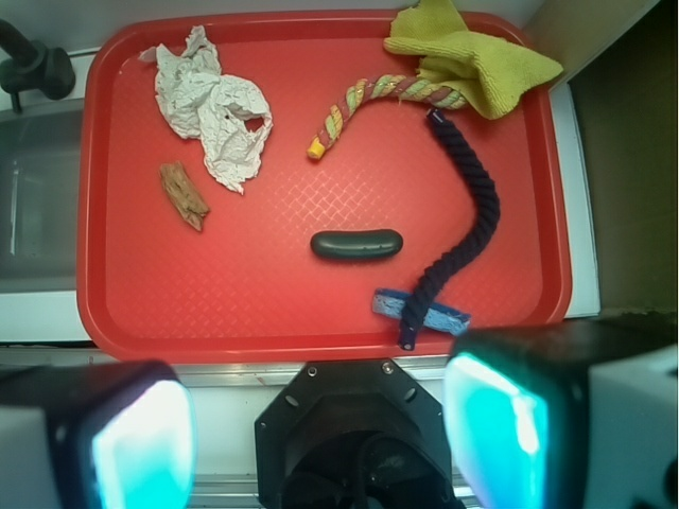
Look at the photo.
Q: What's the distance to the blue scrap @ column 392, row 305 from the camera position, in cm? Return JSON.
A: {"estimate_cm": 27.8}
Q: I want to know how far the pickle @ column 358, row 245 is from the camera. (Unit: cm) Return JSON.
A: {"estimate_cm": 28.2}
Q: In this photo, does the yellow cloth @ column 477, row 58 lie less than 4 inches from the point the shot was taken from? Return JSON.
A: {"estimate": false}
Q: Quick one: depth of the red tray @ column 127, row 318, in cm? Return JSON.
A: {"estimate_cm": 29.0}
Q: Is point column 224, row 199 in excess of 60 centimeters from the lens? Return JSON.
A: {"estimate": false}
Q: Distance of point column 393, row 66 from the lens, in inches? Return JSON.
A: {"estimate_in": 12.3}
